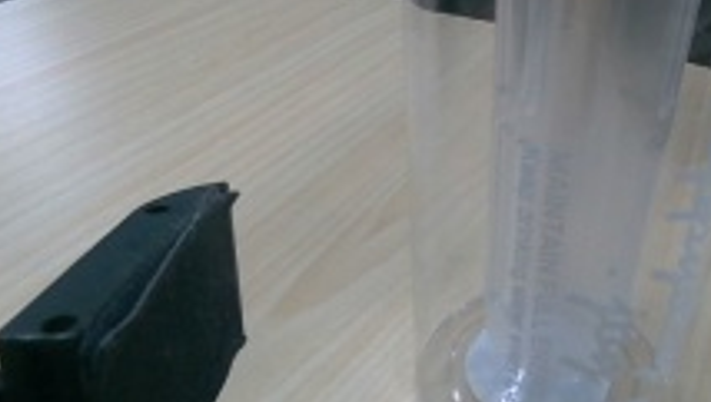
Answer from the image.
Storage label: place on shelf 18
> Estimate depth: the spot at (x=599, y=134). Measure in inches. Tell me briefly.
Roughly 4.7 inches from the viewpoint.
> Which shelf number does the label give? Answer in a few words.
Shelf 18
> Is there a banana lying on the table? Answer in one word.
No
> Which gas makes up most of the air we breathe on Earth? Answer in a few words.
Nitrogen gas
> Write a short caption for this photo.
Clear container on a table
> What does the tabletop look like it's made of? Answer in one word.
Wood
